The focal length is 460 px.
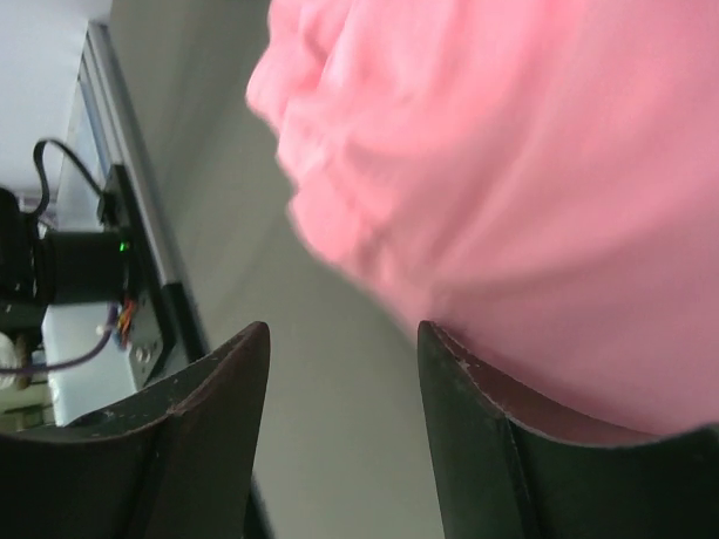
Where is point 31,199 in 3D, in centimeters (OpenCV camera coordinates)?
(-47.7, -10.1, 65.4)

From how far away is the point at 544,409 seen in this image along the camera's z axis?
81mm

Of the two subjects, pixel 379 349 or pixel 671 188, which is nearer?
pixel 671 188

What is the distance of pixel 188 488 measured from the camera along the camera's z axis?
73mm

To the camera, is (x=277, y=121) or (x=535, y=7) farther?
(x=277, y=121)

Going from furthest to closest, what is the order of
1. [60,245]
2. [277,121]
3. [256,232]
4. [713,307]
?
[60,245], [256,232], [277,121], [713,307]

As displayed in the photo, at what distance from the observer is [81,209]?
0.560 meters

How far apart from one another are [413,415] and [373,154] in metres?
0.095

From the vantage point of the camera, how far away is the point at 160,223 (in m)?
0.366

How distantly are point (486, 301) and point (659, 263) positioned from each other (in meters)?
0.046

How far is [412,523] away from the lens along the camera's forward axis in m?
0.171

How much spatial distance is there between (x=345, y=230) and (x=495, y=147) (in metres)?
0.061

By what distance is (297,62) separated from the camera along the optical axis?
0.585 ft

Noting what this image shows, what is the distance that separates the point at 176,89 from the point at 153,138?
0.060 metres

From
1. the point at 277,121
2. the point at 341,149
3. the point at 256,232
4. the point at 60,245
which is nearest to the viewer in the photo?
the point at 341,149

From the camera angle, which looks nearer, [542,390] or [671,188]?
[671,188]

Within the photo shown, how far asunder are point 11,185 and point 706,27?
0.779 m

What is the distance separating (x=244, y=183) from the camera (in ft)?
0.839

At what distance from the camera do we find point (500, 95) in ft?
0.410

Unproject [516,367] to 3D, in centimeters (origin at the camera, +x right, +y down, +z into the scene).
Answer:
(4.4, 2.8, 13.0)

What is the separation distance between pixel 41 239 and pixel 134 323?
3.75 inches

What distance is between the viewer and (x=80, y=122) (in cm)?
55.6

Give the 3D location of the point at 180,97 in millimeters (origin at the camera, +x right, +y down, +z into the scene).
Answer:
(-127, -122, 322)
